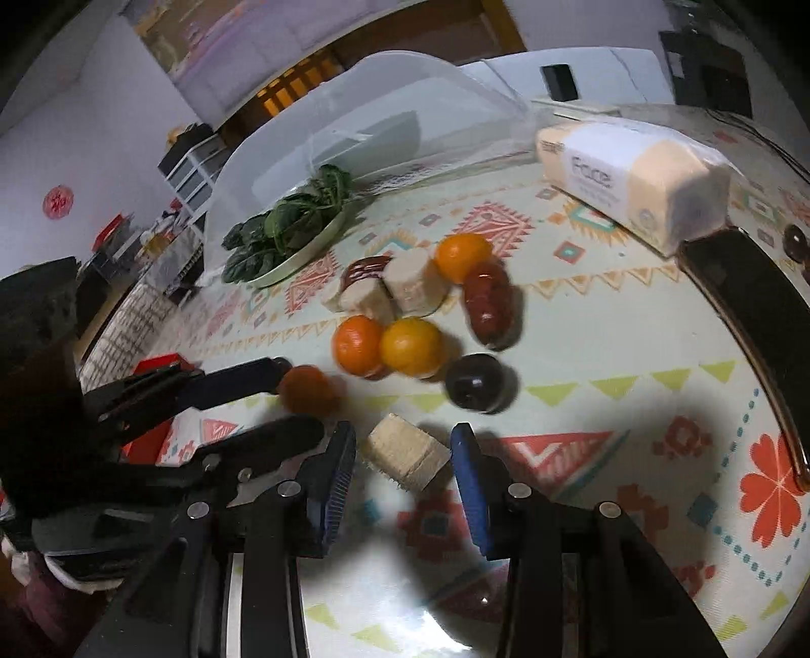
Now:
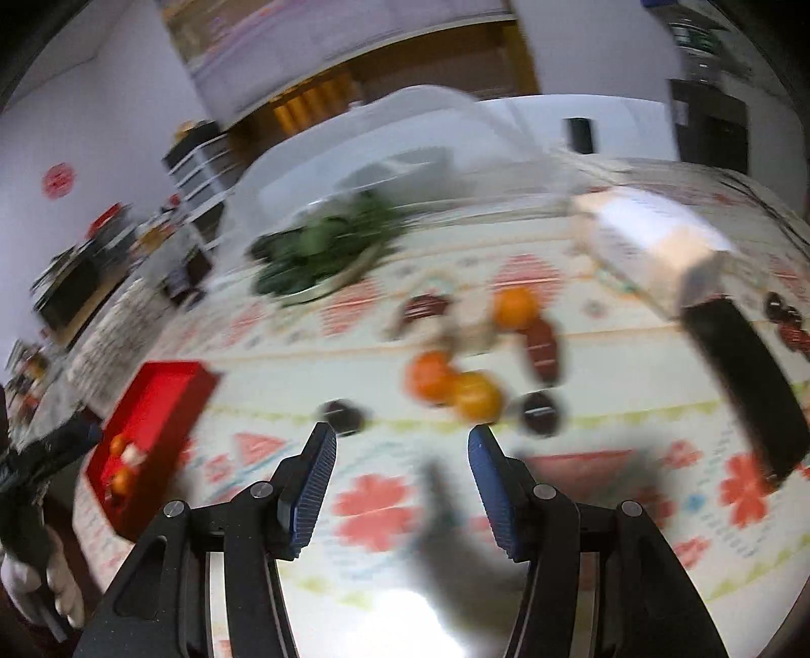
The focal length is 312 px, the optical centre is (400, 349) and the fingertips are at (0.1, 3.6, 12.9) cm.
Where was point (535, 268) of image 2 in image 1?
[500, 216]
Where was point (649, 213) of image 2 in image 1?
[625, 133]
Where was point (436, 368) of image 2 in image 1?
[356, 332]
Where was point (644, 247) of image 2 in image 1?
[619, 169]
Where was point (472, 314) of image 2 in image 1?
[411, 270]
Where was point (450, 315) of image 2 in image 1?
[387, 274]
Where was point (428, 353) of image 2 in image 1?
[351, 316]
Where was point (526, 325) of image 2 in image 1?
[466, 275]
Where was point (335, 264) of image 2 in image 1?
[297, 241]
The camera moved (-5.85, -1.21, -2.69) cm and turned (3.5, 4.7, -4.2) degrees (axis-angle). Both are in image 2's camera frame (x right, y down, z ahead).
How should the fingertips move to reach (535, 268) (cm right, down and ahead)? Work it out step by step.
Match in image 1: (500, 216)
Lens distortion: too large to triangulate
Estimated depth ≈ 27.1 cm
Right of the camera ≈ 13.0 cm
Down from the camera ≈ -7.8 cm
From the fingertips = (right, down, depth) - fingertips = (13.0, -7.8, 27.1) - (0.1, 3.6, 12.9) = (12.9, -11.4, 14.2) cm
Between the fingers? no
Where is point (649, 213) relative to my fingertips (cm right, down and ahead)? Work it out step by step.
Match in image 1: (625, 133)
Lens distortion: too large to triangulate
Estimated depth ≈ 17.5 cm
Right of the camera ≈ 20.5 cm
Down from the camera ≈ -11.1 cm
From the fingertips = (right, down, depth) - fingertips = (20.5, -11.1, 17.5) - (0.1, 3.6, 12.9) = (20.4, -14.7, 4.6) cm
Between the fingers? no
